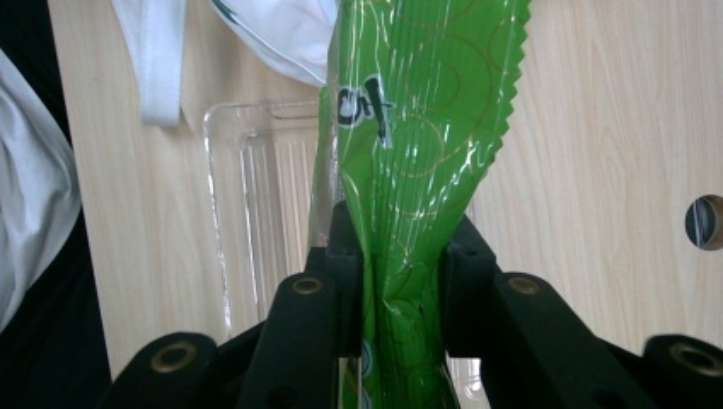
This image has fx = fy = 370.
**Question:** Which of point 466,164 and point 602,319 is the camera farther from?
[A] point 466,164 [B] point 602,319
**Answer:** [B]

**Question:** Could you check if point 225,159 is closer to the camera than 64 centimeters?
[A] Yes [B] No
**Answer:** [A]

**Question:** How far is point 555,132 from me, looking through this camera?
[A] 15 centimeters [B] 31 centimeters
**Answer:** [B]

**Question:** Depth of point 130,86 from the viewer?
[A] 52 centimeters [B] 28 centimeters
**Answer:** [B]

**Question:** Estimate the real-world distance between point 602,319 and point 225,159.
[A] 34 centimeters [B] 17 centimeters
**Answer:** [A]

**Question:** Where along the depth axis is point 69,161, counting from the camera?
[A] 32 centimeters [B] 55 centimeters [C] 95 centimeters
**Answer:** [A]

